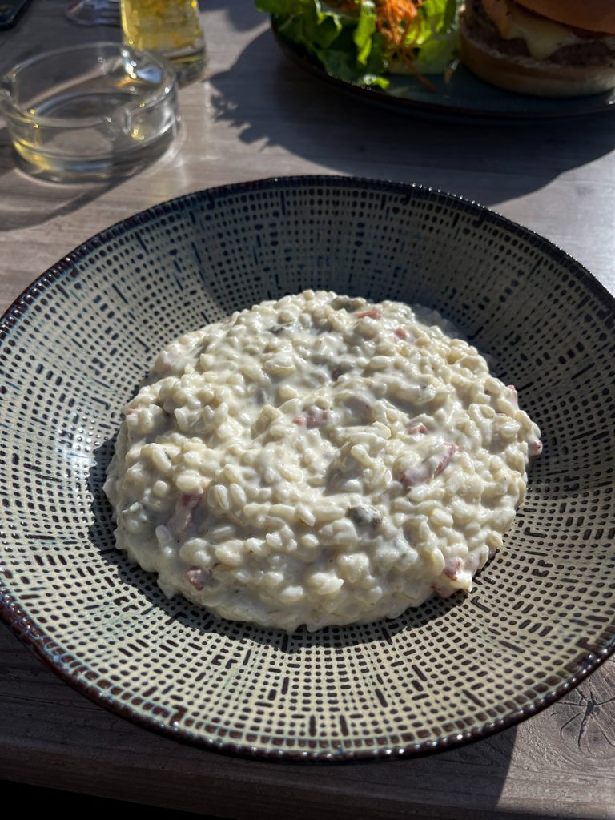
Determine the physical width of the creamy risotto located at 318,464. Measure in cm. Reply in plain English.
From the image, the width of the creamy risotto located at 318,464 is estimated at 15.7 cm.
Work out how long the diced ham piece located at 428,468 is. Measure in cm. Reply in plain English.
Measured end to end, the diced ham piece located at 428,468 is approximately 2.3 cm.
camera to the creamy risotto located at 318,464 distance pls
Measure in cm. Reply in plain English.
From the lens, the creamy risotto located at 318,464 is about 39.4 cm away.
